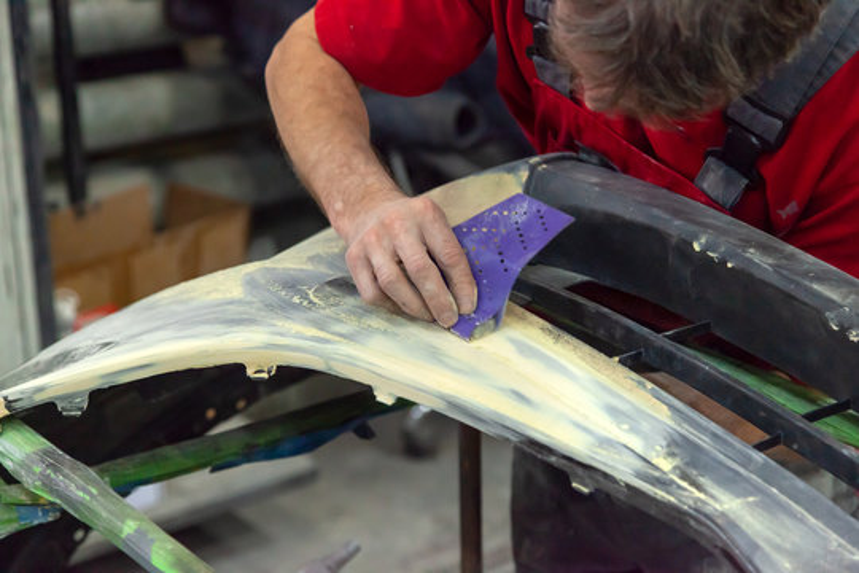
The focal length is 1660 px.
Query: What is the depth value of the spot at 842,346?
Result: 4.8 feet.
Query: How far apart, point to point, are the purple sanding block located at 503,252 and the cardboard box located at 143,252?
Result: 6.5 feet.
Query: How far back from the lens is the spot at 263,304?
Result: 5.3 feet.
Query: Tell me how far into the scene the purple sanding block sits, measured from the camera.
Result: 5.1 feet.
Query: Between the spot at 174,126 and the spot at 722,300, what's the distance?
Result: 7.8 feet.
